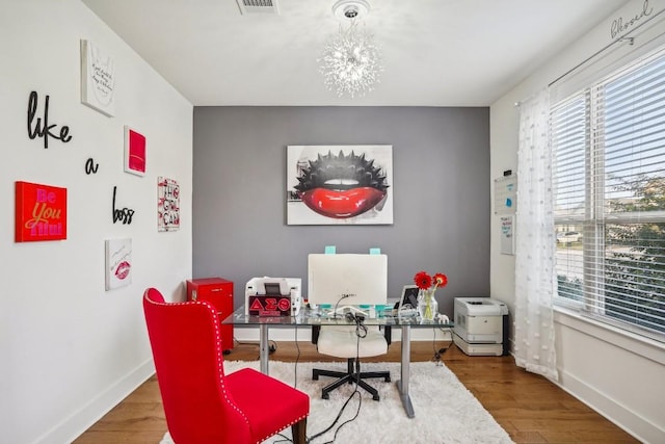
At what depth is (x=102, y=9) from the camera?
2.13 m

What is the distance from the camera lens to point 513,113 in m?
3.35

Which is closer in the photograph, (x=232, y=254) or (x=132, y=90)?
(x=132, y=90)

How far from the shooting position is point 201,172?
3803 mm

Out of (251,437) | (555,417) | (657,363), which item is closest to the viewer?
(251,437)

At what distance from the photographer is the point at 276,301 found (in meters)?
2.36

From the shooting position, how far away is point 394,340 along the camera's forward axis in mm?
3766

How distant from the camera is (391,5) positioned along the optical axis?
2.06 metres

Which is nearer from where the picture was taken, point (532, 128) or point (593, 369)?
point (593, 369)

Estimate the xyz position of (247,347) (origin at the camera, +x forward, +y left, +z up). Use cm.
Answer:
(357, 91, -135)

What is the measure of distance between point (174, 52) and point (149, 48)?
0.58ft

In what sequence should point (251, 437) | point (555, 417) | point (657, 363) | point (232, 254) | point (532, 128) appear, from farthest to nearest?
point (232, 254) → point (532, 128) → point (555, 417) → point (657, 363) → point (251, 437)

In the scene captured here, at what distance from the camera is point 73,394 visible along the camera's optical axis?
1999 millimetres

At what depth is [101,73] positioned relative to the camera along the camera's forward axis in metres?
2.22

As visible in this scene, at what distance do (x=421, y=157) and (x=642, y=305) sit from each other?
2356mm

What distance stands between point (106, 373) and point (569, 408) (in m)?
3.26

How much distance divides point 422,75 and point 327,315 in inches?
89.4

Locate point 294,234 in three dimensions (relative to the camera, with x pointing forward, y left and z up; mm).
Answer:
(3799, 434, -143)

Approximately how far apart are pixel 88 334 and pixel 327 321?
1540 millimetres

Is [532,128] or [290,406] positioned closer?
[290,406]

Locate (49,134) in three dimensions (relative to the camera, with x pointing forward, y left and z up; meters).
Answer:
(1.84, 1.57, 0.48)

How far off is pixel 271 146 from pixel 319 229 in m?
1.10

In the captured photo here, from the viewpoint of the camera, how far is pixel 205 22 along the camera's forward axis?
225 cm
